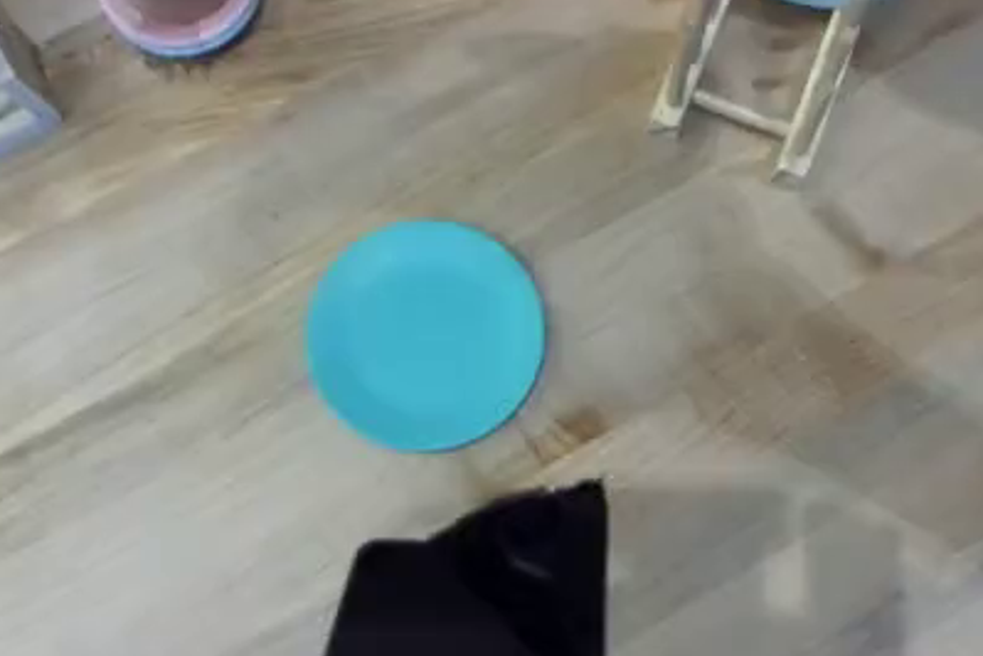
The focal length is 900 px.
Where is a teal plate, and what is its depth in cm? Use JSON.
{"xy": [427, 336], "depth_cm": 43.7}
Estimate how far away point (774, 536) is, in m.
0.433
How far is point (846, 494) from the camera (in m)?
0.437
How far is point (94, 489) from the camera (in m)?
0.426
